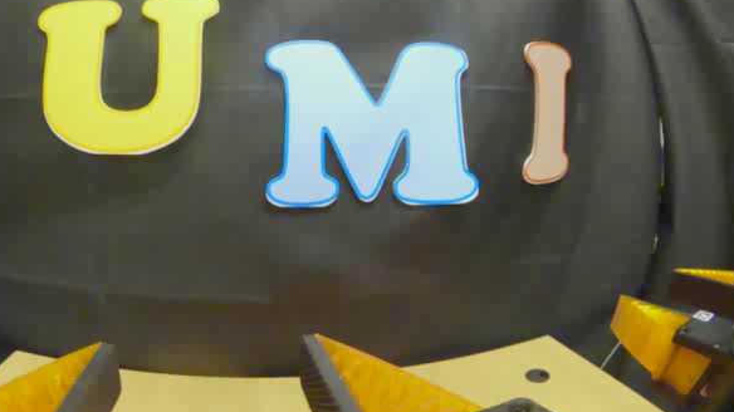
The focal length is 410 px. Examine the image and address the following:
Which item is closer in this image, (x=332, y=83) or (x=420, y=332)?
(x=332, y=83)

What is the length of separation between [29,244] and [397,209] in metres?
0.71

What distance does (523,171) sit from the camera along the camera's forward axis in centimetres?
83.8

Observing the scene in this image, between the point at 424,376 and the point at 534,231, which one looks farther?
the point at 534,231

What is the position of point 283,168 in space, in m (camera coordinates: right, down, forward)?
(-0.146, -0.074, 0.691)

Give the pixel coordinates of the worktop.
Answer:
[585, 387]

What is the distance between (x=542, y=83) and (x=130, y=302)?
98.4 cm

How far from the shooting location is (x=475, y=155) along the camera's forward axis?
80.2 centimetres

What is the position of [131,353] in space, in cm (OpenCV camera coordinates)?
(-41.5, 34.1, 62.8)

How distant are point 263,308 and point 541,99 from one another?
0.75 metres

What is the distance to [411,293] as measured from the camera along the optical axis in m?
0.78

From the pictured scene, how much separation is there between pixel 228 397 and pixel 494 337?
596mm

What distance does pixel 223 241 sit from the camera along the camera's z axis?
2.186ft

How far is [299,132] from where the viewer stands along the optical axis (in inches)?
27.43

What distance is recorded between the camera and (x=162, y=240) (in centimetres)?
63.5

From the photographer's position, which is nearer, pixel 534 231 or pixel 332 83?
pixel 332 83

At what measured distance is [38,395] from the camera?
8.0 cm

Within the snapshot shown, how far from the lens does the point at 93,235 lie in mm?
596
